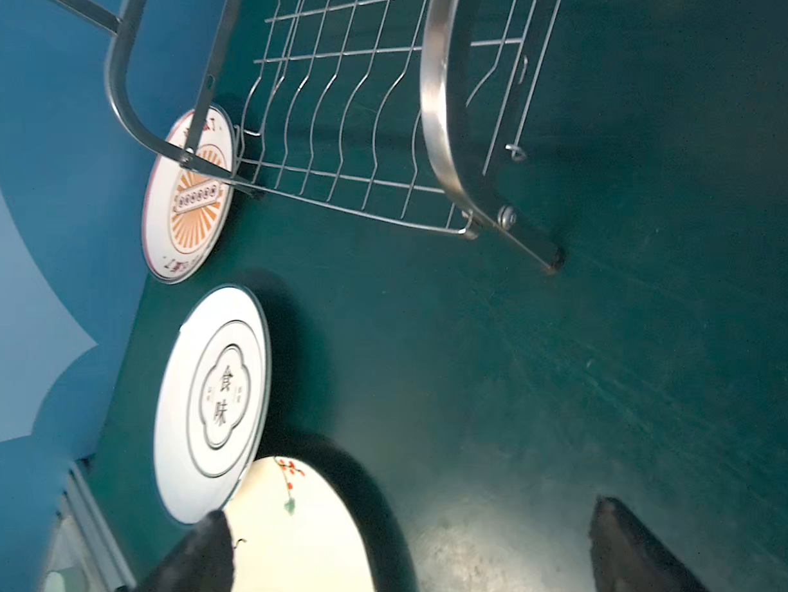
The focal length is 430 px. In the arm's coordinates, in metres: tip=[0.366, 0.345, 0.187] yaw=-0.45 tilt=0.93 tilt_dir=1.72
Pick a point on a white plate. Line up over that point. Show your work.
White plate: pixel (218, 371)
Spot straight below the gripper: (589, 451)
Error right in the picture ≈ -0.338 m
Error up in the picture ≈ 0.052 m
Picture right, in the arm's axes = (cos(yaw), sin(yaw)) = (cos(-0.45), sin(-0.45)) = (0.900, -0.435)
Picture up, in the arm's axes = (-sin(yaw), cos(yaw)) = (0.435, 0.900)
Move = error right * picture right + error up * picture up = -0.338 * (0.900, -0.435) + 0.052 * (0.435, 0.900) = (-0.282, 0.194) m
Target = tip + move = (0.366, 0.345) + (-0.282, 0.194) = (0.084, 0.539) m
Length of the move = sqrt((-0.282)^2 + 0.194^2) = 0.342 m
Lined up already (within 0.02 m)? 0.342 >= 0.02, so no
